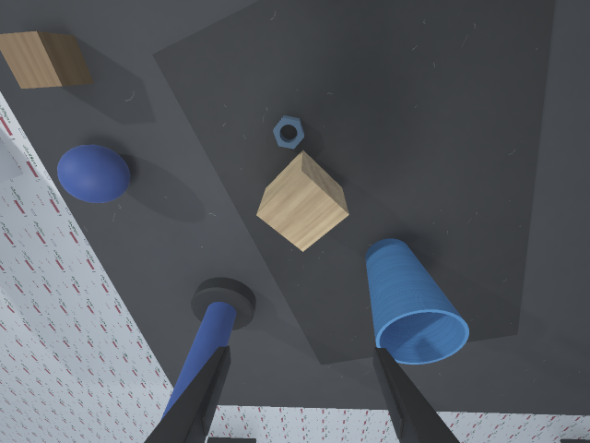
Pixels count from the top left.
What's the left-right and up-down distance between where the gripper is pointing and the ball @ <93, 173>? No need to be exact. Answer: 0.19 m to the left, 0.08 m up
How much more must the gripper move forward for its fingers to be level with the nut @ <284, 140>? No need to be exact. Answer: ~0.15 m
Please report the distance between the fingertips and the block @ <303, 202>. No need to be exact. Answer: ~0.12 m
How far left or right should I steer the arm to line up with the cup @ <406, 296>? No need to be exact. Answer: 0.09 m to the right
Pixel <275, 89> within 0.45 m of the fingers' ends? (Y/N) Answer: Y
